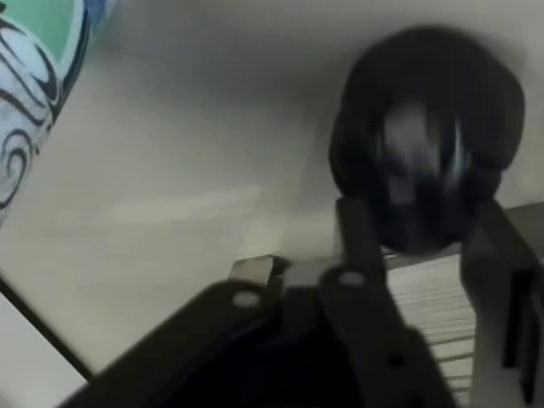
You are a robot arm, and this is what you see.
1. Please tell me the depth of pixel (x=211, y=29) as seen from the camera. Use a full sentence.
The camera sees pixel (x=211, y=29) at a depth of 23.1 centimeters.
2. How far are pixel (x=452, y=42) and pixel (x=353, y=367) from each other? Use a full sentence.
A string stretched from pixel (x=452, y=42) to pixel (x=353, y=367) would measure 13.5 centimeters.
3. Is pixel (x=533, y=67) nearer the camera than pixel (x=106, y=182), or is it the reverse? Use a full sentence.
Of the two, pixel (x=533, y=67) and pixel (x=106, y=182), the one nearest the camera is pixel (x=533, y=67).
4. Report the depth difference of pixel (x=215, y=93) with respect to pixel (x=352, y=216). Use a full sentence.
Pixel (x=215, y=93) sits deeper in the scene than pixel (x=352, y=216), by 9.6 centimeters.
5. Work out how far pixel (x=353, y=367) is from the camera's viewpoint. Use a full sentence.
In this image, the depth of pixel (x=353, y=367) is roughly 9.7 centimeters.
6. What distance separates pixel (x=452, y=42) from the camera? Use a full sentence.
The distance between the lens and pixel (x=452, y=42) is 20.6 centimeters.
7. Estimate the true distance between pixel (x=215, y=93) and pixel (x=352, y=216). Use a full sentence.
The estimated distance from pixel (x=352, y=216) to pixel (x=215, y=93) is 11.0 centimeters.
